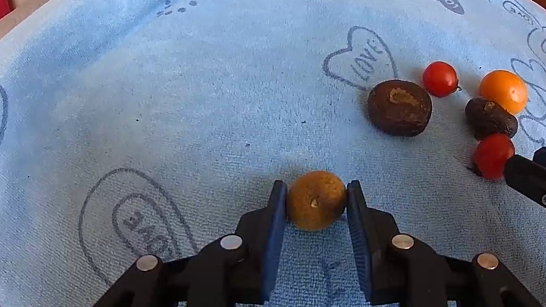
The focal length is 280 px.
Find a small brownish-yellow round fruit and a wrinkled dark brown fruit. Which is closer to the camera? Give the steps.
Small brownish-yellow round fruit: at (316, 198), depth ≈ 10.8 cm
Wrinkled dark brown fruit: at (400, 107), depth ≈ 15.6 cm
Comparison: 10.8 < 15.6
Closer to the camera: small brownish-yellow round fruit
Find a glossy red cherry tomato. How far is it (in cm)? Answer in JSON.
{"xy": [440, 76], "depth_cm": 18.8}
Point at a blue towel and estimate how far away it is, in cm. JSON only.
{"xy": [214, 60], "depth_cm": 18.9}
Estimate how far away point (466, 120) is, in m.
0.185
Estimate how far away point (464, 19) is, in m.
0.302
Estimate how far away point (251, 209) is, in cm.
12.3
